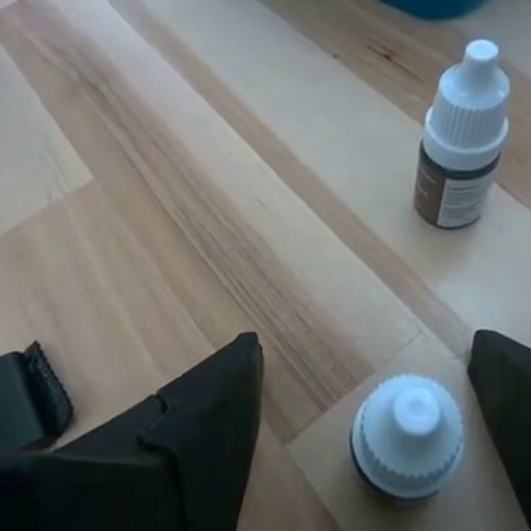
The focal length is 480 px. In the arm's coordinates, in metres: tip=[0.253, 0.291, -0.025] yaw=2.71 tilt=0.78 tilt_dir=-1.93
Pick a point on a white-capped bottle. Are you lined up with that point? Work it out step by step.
White-capped bottle: pixel (407, 434)
Where the gripper would land if it went straight down: (369, 355)
Offset right in the picture: about 0.003 m
Offset up in the picture: about -0.022 m
Picture right, in the arm's axes = (cos(yaw), sin(yaw)) = (cos(2.71), sin(2.71)) = (-0.908, 0.418)
Picture up, in the arm's axes = (-sin(yaw), cos(yaw)) = (-0.418, -0.908)
Move = offset right * picture right + offset up * picture up = 0.003 * (-0.908, 0.418) + (-0.022) * (-0.418, -0.908) = (0.006, 0.021) m
Goal = tip + move = (0.253, 0.291) + (0.006, 0.021) = (0.259, 0.312) m
Distance to move = sqrt(0.006^2 + 0.021^2) = 0.022 m
Lined up (within 0.02 m)? 0.022 >= 0.02, so no
